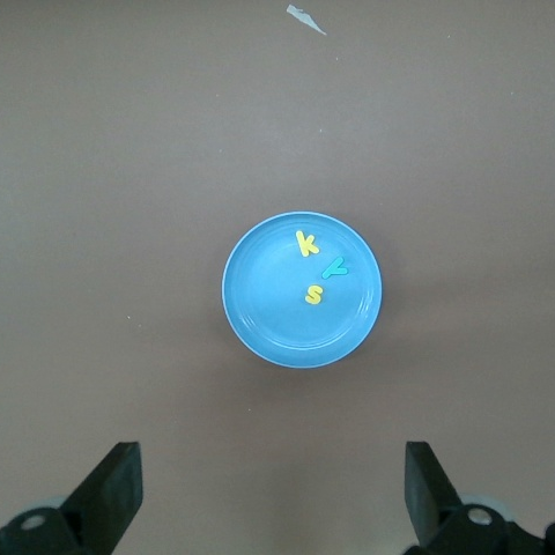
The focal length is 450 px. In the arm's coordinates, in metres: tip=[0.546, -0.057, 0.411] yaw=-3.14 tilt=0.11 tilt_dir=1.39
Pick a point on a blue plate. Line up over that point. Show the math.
Blue plate: at (301, 278)
Spot straight below the gripper: (301, 268)
Offset right in the picture ≈ -0.001 m
Offset up in the picture ≈ -0.012 m
Picture right, in the arm's axes = (cos(yaw), sin(yaw)) = (cos(-3.14), sin(-3.14)) = (-1.000, -0.002)
Picture up, in the arm's axes = (-sin(yaw), cos(yaw)) = (0.002, -1.000)
Move = offset right × picture right + offset up × picture up = -0.001 × (-1.000, -0.002) + (-0.012) × (0.002, -1.000) = (0.001, 0.012) m
Target = tip + move = (0.546, -0.057) + (0.001, 0.012) = (0.547, -0.045) m
Distance to move = √(0.001² + 0.012²) = 0.012 m
Lined up already (within 0.02 m)? 0.012 < 0.02, so yes
